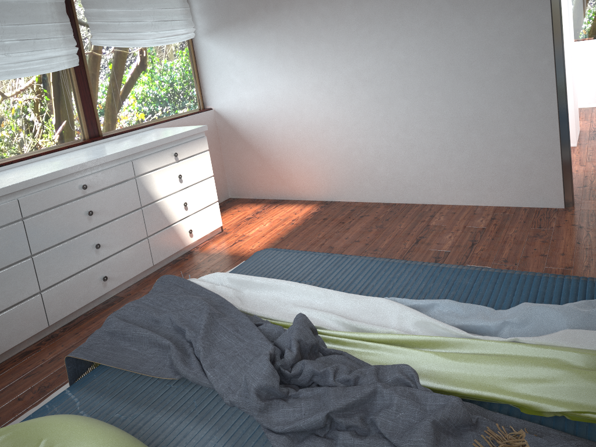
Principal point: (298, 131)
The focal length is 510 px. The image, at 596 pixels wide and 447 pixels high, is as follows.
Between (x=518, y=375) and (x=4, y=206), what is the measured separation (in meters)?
2.48

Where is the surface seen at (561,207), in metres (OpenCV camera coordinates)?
(1.84, 0.53, 3.54)

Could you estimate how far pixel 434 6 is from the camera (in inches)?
145

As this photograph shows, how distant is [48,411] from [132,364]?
1.03 feet

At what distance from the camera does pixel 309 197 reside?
15.1ft

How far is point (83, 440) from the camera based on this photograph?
1223 millimetres

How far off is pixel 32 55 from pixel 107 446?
287 cm

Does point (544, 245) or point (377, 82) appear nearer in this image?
point (544, 245)

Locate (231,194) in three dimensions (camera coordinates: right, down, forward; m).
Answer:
(-0.66, 0.63, 5.07)

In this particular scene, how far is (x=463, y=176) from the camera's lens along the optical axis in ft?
12.6

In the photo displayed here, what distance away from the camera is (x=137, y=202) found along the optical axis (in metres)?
3.37

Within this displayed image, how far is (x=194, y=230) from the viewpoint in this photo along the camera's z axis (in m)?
3.82

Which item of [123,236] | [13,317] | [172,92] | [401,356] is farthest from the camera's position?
[172,92]

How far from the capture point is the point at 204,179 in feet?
13.0

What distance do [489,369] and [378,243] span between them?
1.96 meters

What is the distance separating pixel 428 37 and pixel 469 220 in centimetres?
136

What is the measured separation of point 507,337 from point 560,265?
131cm

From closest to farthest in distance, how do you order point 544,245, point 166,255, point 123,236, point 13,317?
point 13,317
point 544,245
point 123,236
point 166,255

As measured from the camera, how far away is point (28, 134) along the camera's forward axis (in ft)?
11.5

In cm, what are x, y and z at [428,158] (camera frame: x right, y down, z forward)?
(101, 21, 396)

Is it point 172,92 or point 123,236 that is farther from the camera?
point 172,92

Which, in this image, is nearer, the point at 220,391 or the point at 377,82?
the point at 220,391

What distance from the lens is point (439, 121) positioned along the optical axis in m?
3.85
